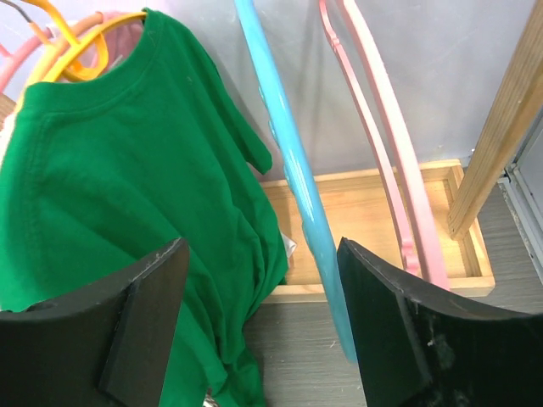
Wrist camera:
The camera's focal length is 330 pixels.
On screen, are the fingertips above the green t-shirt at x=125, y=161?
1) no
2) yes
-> 1
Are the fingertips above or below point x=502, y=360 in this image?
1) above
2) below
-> 1
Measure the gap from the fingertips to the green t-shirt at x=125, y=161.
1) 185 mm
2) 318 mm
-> 1
